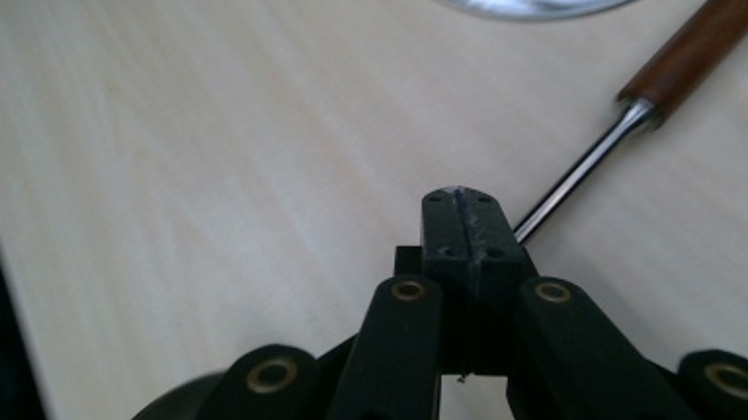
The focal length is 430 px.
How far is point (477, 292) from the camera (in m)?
0.074
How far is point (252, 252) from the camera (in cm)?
15.4
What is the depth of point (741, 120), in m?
0.138
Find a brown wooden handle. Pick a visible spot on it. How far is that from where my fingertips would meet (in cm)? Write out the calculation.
Where the fingertips would meet: pixel (446, 214), depth ~ 11.2 cm
Brown wooden handle: pixel (700, 45), depth ~ 14.1 cm
Forward = object depth - fingertip depth = 14.1 - 11.2 = 2.9 cm
Right of the fingertips ~ 8.7 cm
Down from the fingertips ~ -5.5 cm
Distance = sqrt(forward**2 + right**2 + down**2) = sqrt(2.9**2 + 8.7**2 + (-5.5)**2) = 10.7 cm
